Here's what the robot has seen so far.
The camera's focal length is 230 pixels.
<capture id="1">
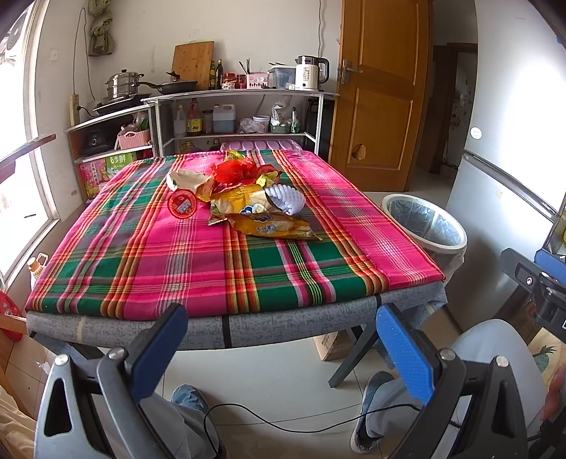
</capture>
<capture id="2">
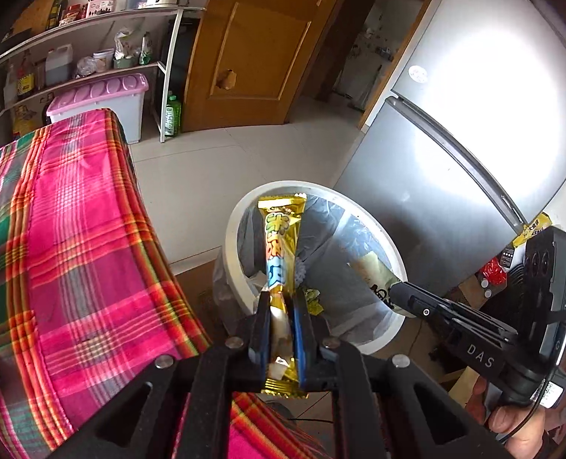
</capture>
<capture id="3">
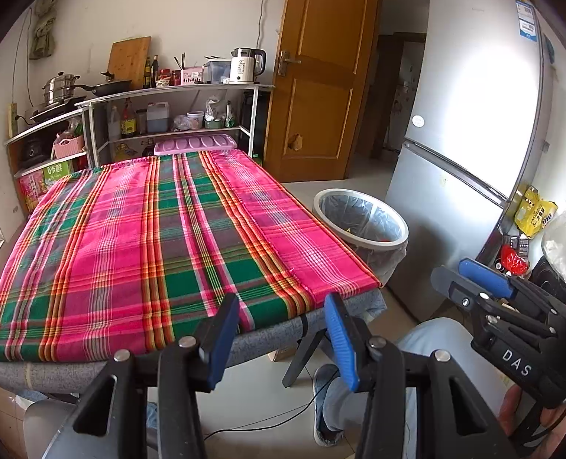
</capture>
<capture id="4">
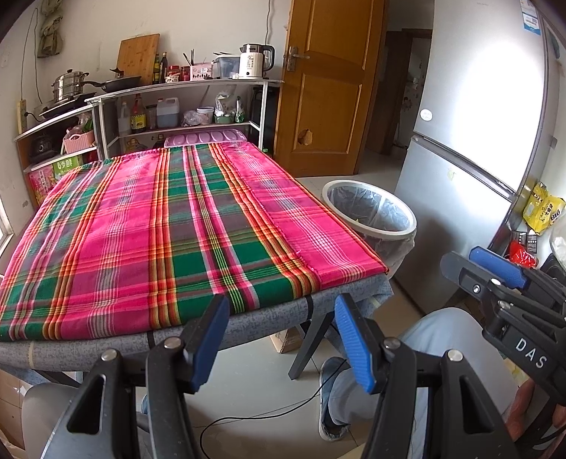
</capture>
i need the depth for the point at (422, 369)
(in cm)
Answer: 6.1 cm.
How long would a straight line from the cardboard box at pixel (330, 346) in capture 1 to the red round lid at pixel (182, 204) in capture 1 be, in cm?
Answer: They're about 54.5 cm apart.
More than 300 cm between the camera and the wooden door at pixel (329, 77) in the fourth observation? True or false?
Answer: false
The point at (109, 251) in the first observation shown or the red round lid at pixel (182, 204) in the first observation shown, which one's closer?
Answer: The point at (109, 251) in the first observation shown is closer.
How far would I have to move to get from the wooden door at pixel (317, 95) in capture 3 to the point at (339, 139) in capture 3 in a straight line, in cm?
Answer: My estimate is 42.5 cm.
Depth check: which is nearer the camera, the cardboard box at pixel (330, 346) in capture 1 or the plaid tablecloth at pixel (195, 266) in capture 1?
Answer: The plaid tablecloth, by the look of it.
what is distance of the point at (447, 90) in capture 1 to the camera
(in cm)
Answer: 199.2 cm, roughly.
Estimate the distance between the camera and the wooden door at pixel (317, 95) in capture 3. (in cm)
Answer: Somewhere near 141.7 cm.
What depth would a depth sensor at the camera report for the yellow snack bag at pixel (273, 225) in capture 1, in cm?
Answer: It's 28.5 cm away.
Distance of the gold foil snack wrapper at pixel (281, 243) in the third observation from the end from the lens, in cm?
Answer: Estimated at 12.6 cm.
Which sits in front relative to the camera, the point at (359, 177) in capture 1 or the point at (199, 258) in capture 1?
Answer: Pretty sure it's the point at (199, 258) in capture 1.
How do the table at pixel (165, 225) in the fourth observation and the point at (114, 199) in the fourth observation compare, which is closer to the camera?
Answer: Pretty sure it's the table at pixel (165, 225) in the fourth observation.
